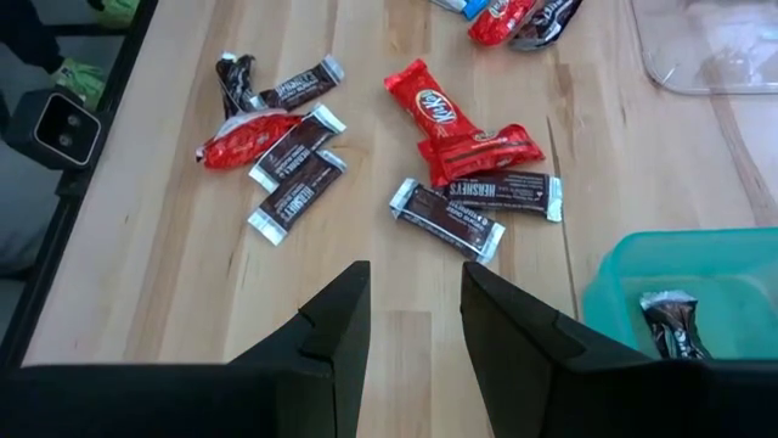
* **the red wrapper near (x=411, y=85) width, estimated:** 1 inch
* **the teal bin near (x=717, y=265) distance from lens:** 9 inches
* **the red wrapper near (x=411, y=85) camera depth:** 12 inches
